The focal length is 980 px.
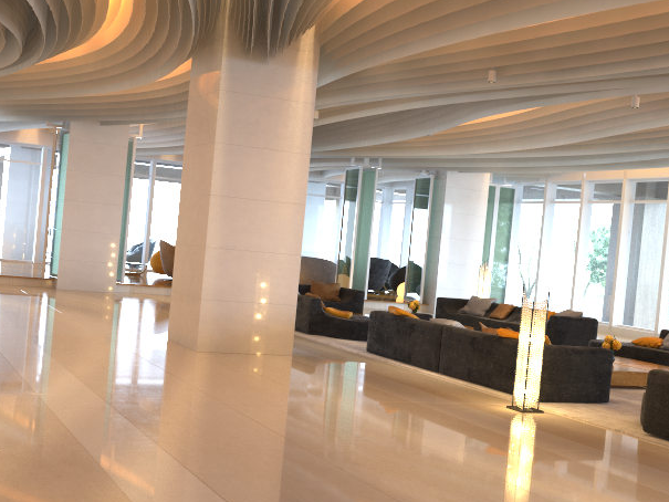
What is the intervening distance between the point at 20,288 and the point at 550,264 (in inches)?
502

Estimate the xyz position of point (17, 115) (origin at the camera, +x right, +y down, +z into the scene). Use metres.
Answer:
(-6.76, -2.89, 20.63)

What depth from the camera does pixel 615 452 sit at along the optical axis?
7.66 meters

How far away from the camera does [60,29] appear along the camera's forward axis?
12997 mm

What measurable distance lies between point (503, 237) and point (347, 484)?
20.4 meters

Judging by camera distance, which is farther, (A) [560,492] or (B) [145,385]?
(B) [145,385]

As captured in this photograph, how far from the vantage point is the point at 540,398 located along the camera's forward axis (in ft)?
32.7

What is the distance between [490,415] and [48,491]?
16.1 feet

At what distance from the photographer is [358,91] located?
13816 mm

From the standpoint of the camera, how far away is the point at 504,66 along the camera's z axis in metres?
11.7

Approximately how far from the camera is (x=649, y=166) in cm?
1943

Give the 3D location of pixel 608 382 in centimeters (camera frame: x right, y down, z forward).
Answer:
(284, 136, 1031)

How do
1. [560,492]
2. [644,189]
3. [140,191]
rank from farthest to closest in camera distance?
[140,191] → [644,189] → [560,492]

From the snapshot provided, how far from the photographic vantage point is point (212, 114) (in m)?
11.7

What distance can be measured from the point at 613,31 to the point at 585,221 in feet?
45.4

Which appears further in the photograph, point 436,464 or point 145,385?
point 145,385

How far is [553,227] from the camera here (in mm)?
24624

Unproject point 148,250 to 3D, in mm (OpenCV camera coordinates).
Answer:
(-5474, -16, 28654)

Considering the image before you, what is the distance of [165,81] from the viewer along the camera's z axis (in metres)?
16.6

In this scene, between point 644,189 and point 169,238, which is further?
point 169,238

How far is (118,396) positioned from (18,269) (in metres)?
16.1

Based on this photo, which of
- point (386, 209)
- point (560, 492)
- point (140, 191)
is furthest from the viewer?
point (386, 209)

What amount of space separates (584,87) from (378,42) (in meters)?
2.65
